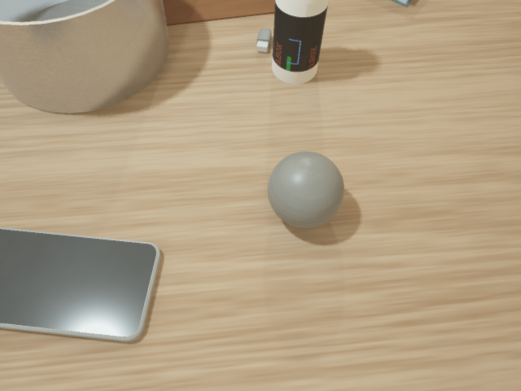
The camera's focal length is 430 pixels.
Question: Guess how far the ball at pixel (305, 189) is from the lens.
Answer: 29.2 centimetres

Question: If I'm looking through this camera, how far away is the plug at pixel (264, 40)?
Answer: 43.1 centimetres

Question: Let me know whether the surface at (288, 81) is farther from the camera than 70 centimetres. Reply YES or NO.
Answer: NO

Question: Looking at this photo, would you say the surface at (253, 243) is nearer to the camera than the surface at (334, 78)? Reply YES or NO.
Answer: YES

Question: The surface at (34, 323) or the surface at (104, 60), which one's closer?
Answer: the surface at (34, 323)

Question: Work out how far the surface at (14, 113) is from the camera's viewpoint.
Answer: 39.0 centimetres

